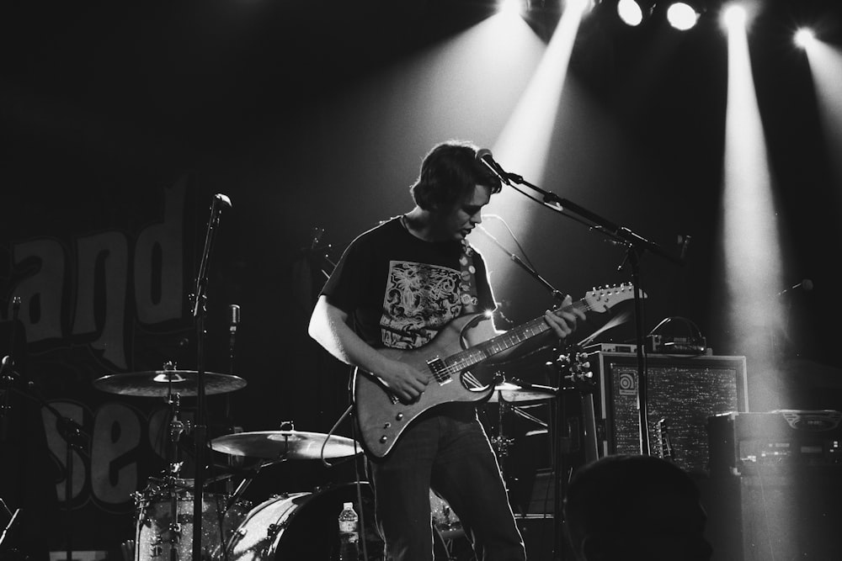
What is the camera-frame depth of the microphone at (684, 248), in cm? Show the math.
Opposite edges: (689, 235), (681, 260)
Real size parallel to the image plane: about 15.1 cm
Size in the image = sqrt((689 - 681)^2 + (260 - 235)^2) = 26 px
Focal length: about 830 px
Distance from the camera = focal length * real size / size in the image = 830 * 15.1 / 26 = 482.0 cm
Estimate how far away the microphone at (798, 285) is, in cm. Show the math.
Opposite edges: (780, 292), (813, 286)
Real size parallel to the image plane: about 21.5 cm
Size in the image = sqrt((813 - 780)^2 + (292 - 286)^2) = 34 px
Distance from the camera = focal length * real size / size in the image = 830 * 21.5 / 34 = 524.9 cm
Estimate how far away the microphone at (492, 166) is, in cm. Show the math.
Opposite edges: (478, 149), (510, 183)
Real size parallel to the image plane: about 18.3 cm
Size in the image = sqrt((510 - 478)^2 + (183 - 149)^2) = 47 px
Distance from the camera = focal length * real size / size in the image = 830 * 18.3 / 47 = 323.2 cm
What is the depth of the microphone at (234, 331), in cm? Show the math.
Opposite edges: (234, 303), (234, 352)
Real size parallel to the image plane: about 33.4 cm
Size in the image = 352 - 303 = 49 px
Distance from the camera = focal length * real size / size in the image = 830 * 33.4 / 49 = 565.8 cm
